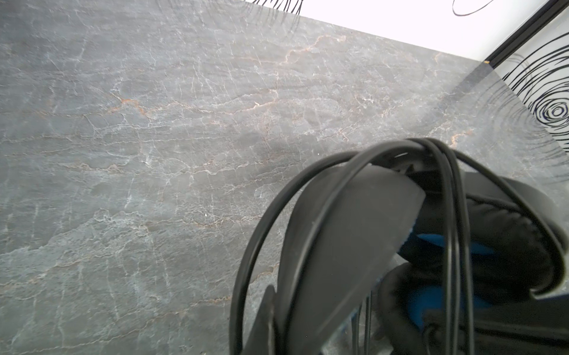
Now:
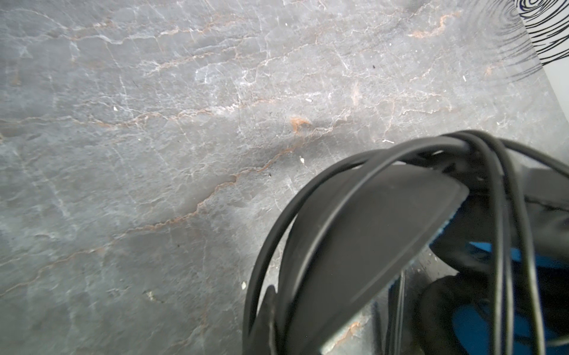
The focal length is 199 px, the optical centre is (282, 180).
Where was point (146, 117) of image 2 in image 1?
[222, 220]
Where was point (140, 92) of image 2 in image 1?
[221, 204]
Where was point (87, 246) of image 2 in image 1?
[174, 309]
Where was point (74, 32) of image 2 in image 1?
[193, 169]
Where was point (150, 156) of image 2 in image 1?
[220, 248]
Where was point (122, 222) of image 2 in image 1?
[196, 294]
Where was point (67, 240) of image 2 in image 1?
[165, 302]
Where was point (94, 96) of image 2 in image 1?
[196, 207]
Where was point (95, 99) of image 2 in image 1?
[196, 209]
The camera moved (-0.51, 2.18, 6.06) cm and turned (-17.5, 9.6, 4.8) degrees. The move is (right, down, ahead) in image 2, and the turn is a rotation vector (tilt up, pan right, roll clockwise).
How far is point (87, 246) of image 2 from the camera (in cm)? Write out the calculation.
Match in image 1: (174, 309)
Lens distortion: small, but non-square pixels can throw off triangulation
Estimated depth ≈ 10.1 cm
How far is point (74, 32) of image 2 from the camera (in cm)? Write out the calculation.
Match in image 1: (193, 169)
Lens distortion: small, but non-square pixels can throw off triangulation
Estimated depth ≈ 11.9 cm
